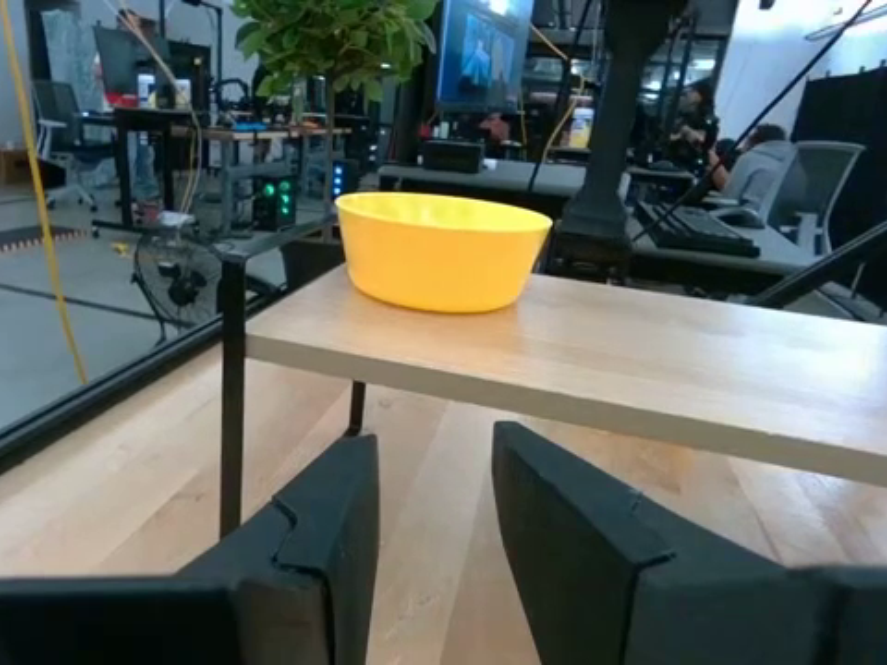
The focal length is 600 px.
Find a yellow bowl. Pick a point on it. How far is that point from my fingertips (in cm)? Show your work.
Where the fingertips would meet: at (430, 443), depth ~ 11.0 cm
Yellow bowl: at (440, 250), depth ~ 29.3 cm
Forward = object depth - fingertip depth = 29.3 - 11.0 = 18.3 cm
Right of the fingertips ~ 2.2 cm
Down from the fingertips ~ -6.2 cm
Distance = sqrt(forward**2 + right**2 + down**2) = sqrt(18.3**2 + 2.2**2 + (-6.2)**2) = 19.4 cm
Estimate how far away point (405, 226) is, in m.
0.292
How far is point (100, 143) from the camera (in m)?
3.897
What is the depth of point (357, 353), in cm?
24.9
